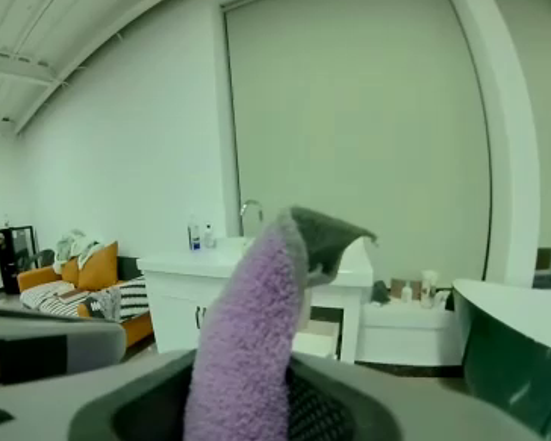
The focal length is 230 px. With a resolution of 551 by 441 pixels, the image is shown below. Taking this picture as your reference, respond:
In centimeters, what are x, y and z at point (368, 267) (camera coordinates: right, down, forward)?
(30.4, 14.8, 71.9)

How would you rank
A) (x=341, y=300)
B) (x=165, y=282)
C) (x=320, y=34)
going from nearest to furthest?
(x=341, y=300) < (x=165, y=282) < (x=320, y=34)

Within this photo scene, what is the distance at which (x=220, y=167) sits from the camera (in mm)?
1317

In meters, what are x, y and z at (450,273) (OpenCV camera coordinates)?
(1.038, 0.293, 1.187)

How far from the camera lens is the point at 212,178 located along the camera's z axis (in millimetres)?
1335

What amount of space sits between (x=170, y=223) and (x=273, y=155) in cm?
82.8

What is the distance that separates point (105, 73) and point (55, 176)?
1.402 meters

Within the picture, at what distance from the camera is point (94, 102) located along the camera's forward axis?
1.638 m

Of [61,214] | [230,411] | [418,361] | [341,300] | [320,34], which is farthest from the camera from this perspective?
[61,214]

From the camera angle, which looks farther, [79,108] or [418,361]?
[79,108]

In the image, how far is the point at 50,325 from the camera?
0.069 metres

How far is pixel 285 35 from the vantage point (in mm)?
1288

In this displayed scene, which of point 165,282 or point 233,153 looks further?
point 233,153

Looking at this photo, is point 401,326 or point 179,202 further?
point 179,202

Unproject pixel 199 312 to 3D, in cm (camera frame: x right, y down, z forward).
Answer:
(-32.4, 40.0, 89.9)

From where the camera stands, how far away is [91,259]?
151.5 cm

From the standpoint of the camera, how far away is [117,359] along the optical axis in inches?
3.96

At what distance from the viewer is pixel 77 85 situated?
67.72 inches

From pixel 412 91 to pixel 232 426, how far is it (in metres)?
1.570

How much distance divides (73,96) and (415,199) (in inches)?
127.87

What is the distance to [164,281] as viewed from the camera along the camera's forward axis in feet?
3.059

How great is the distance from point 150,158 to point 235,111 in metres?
0.691

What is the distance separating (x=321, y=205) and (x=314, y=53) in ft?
3.093
